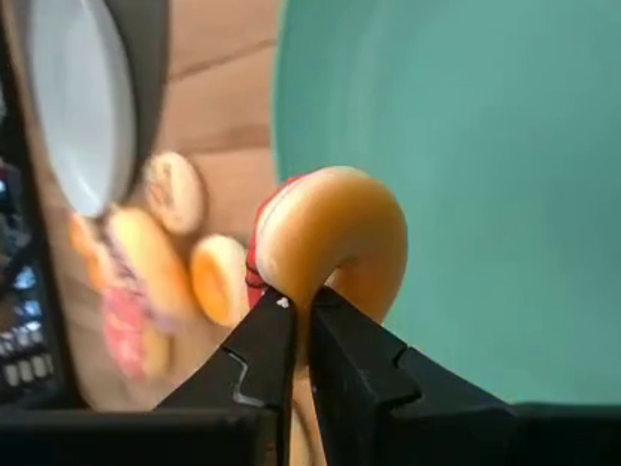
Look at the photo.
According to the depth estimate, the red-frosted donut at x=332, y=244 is 4 in from the camera.
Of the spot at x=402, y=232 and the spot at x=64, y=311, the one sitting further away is the spot at x=64, y=311.
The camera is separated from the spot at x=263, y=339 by 3 in.
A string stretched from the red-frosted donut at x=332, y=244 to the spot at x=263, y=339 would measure 1 in.
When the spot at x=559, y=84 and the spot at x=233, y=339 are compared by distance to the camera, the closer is the spot at x=233, y=339.
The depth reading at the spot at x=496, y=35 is 6 in.
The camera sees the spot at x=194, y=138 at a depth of 11 in.
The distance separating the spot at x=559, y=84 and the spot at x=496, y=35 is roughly 1 in.
